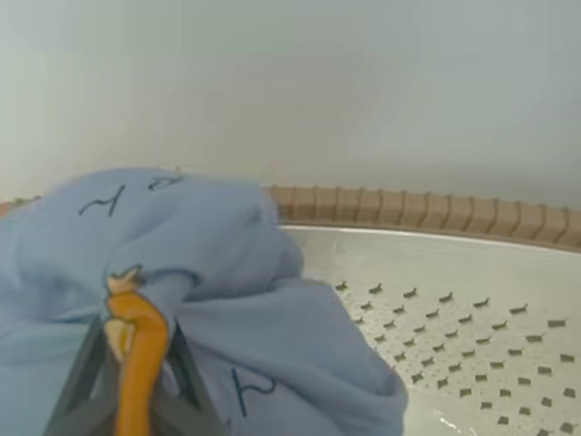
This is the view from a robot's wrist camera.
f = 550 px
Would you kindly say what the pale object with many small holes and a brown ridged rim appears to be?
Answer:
A basket
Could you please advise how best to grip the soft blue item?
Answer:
Pinch a fold firmly
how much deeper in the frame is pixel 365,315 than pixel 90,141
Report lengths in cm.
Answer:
4.1 centimetres
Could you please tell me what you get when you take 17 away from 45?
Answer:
28
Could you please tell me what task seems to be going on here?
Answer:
The gripper seems to be moving a piece of blue fabric into or out of a basket.
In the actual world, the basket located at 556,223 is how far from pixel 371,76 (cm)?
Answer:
6.6 centimetres
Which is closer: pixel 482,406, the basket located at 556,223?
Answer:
the basket located at 556,223
